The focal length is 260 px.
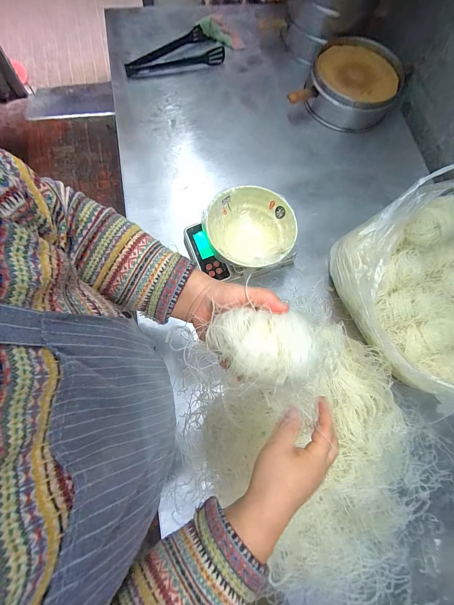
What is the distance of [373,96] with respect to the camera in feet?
2.253

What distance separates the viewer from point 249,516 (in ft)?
0.768

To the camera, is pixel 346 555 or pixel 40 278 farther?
pixel 346 555

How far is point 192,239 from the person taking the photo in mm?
575

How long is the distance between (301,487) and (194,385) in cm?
28.6

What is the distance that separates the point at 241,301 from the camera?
27.0cm

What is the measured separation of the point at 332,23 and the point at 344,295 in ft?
2.455

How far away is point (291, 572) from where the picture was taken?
0.402 meters

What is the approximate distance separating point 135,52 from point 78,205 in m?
0.721

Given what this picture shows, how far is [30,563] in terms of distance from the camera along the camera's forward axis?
0.390ft

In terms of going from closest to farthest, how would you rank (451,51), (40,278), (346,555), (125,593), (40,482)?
(40,482)
(40,278)
(125,593)
(346,555)
(451,51)

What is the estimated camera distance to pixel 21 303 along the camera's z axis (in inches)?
6.39

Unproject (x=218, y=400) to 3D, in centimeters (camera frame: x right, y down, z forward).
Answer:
(-1.7, 19.4, 49.1)

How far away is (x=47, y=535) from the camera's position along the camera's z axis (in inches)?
5.15

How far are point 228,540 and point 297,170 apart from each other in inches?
28.82

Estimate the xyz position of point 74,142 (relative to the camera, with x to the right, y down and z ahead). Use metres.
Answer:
(-0.948, -0.978, 1.606)

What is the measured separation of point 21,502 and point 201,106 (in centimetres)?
86.2

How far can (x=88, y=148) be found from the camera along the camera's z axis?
1.615 metres

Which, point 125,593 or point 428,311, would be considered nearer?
point 125,593

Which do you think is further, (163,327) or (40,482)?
(163,327)

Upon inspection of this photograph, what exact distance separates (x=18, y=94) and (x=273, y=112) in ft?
5.943

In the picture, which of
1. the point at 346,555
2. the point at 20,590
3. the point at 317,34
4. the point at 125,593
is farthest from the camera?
the point at 317,34

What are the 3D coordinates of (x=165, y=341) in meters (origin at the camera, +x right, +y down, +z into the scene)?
(-0.129, 0.084, 0.522)
